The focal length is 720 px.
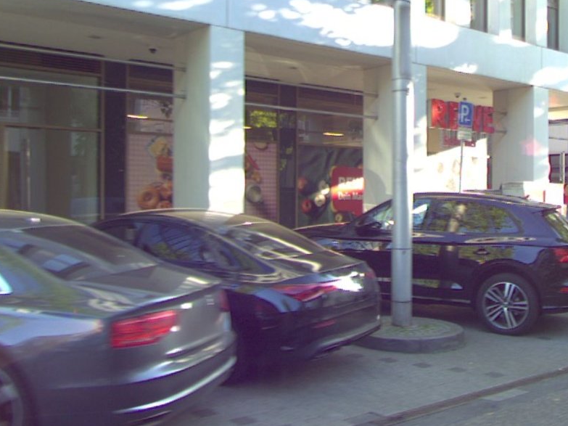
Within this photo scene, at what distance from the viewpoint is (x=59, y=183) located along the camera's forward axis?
1427 centimetres

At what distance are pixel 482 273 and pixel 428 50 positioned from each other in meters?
5.18

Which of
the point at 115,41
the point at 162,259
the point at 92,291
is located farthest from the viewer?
the point at 115,41

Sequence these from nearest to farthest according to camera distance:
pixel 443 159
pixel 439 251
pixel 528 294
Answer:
pixel 528 294 < pixel 439 251 < pixel 443 159

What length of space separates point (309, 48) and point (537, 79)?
579 cm

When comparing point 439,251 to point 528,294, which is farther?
point 439,251

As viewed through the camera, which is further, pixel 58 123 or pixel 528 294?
pixel 58 123

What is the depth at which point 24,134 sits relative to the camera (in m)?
13.2

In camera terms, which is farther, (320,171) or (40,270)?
(320,171)

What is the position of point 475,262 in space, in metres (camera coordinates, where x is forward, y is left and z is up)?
(8.83, -2.37, -0.58)

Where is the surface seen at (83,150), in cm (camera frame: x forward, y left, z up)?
(1325, 364, 110)

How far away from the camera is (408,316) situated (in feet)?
27.1

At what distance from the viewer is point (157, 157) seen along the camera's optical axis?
44.8 ft

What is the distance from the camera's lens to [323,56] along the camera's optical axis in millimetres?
12484

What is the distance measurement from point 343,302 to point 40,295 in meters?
2.69

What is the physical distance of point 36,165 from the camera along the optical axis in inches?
599

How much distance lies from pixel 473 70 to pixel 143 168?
6540mm

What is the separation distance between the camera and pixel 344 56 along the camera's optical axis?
12481mm

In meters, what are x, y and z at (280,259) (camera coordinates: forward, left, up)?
(6.31, 0.02, -0.39)

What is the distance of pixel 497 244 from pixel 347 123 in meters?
12.0

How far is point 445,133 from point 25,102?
29.3 ft

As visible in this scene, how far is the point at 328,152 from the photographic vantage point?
16.3 metres

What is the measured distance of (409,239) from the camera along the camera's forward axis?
8.24 metres
